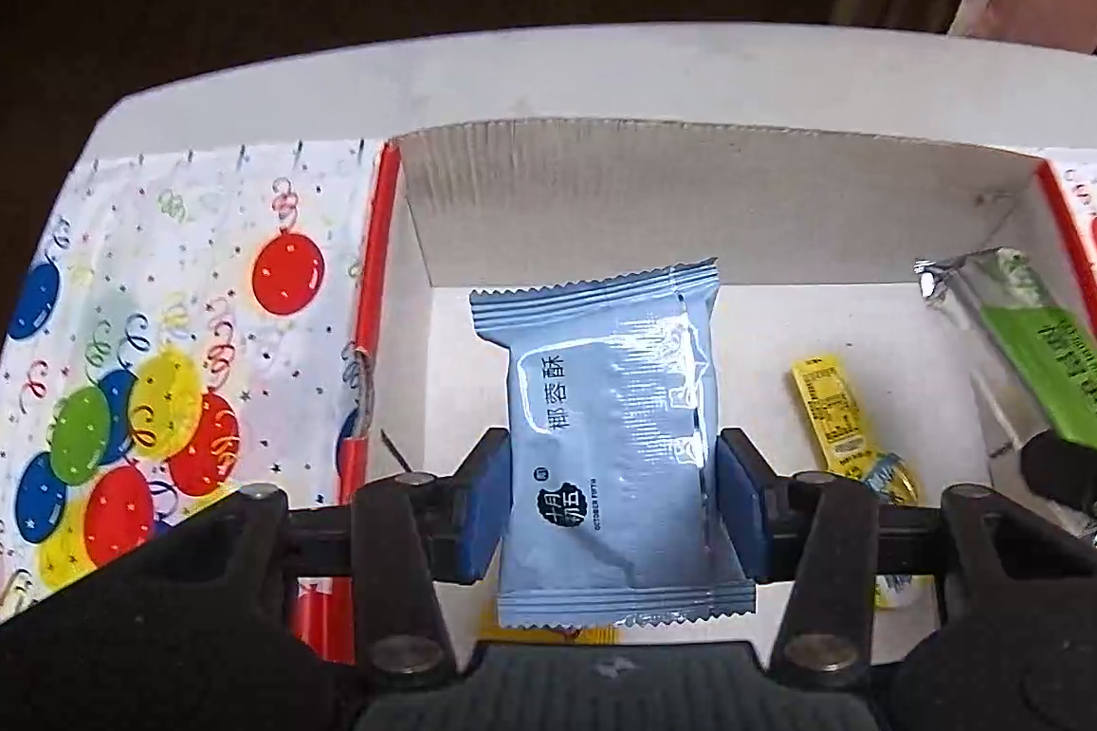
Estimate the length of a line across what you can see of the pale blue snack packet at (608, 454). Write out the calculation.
Real size ≈ 7.6 cm
Opposite edges: (589, 282), (628, 622)
Size in the image = sqrt((628 - 589)^2 + (622 - 282)^2) = 342 px
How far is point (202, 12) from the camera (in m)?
1.512
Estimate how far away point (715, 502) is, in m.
0.143
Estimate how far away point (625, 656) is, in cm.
6.0
